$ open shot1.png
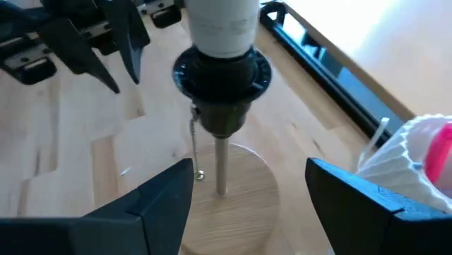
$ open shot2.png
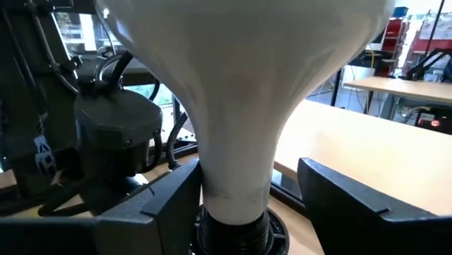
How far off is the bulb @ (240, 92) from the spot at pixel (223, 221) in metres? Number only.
0.064

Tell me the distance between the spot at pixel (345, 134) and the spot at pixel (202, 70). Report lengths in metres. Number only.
0.899

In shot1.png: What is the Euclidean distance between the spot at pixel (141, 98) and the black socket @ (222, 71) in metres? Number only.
0.325

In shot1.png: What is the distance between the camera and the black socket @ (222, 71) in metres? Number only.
0.112

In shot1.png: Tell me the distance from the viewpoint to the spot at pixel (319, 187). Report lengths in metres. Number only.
0.091

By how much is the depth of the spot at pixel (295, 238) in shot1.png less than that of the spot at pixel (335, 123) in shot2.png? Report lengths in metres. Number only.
0.690

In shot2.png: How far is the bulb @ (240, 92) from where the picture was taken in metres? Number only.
0.065

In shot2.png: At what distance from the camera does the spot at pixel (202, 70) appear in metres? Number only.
0.062

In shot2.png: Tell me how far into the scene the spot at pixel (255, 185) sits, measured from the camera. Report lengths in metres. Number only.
0.093

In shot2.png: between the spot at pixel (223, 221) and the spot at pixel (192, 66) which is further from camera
spot at pixel (223, 221)

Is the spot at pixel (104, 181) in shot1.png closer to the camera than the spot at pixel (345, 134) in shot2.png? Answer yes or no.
Yes

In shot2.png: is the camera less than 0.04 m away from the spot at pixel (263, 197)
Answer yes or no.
No

